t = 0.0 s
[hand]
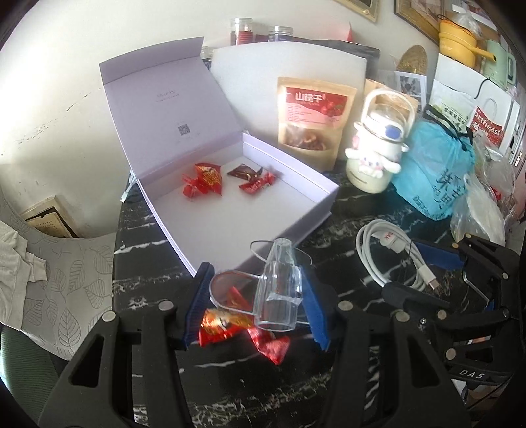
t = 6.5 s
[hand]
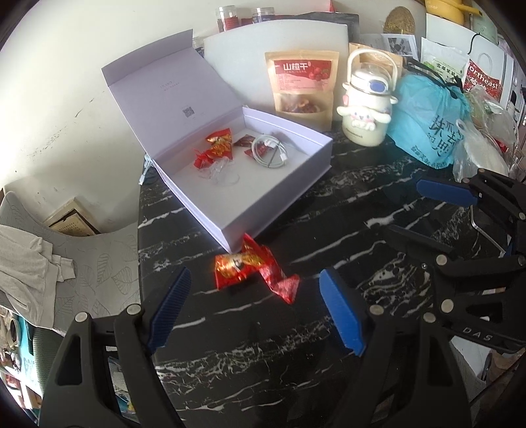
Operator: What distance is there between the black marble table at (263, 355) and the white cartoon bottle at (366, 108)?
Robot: 0.389 meters
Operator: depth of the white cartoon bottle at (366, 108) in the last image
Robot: 0.276 meters
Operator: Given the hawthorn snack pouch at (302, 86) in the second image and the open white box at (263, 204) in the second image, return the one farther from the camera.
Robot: the hawthorn snack pouch
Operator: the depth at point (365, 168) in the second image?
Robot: 0.318 meters
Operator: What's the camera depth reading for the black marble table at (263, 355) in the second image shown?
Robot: 0.176 meters
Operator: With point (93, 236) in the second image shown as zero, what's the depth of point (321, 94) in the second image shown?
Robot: -0.332 meters
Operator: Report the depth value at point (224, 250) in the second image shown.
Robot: 0.263 meters
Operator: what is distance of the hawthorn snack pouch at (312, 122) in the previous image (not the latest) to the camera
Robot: 0.315 meters
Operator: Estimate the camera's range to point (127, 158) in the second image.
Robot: 0.586 meters
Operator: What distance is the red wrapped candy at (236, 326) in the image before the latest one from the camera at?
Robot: 0.174 meters
